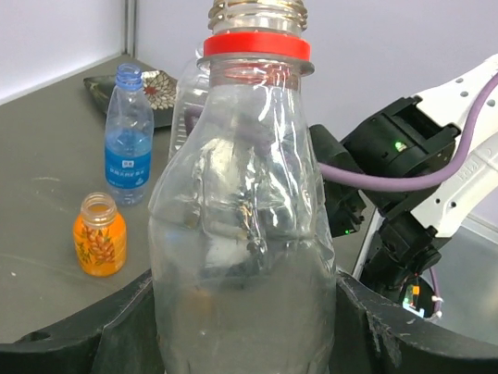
To correct an aim that landed on the red cap seen at <286, 45> when the short orange bottle seen at <98, 227> was the target, which way in the image should it move, left or right?

left

If you cut the photo vertically between the short orange bottle seen at <98, 227> and the red cap seen at <286, 45>, would the red cap seen at <286, 45> be on the left-hand piece?

no

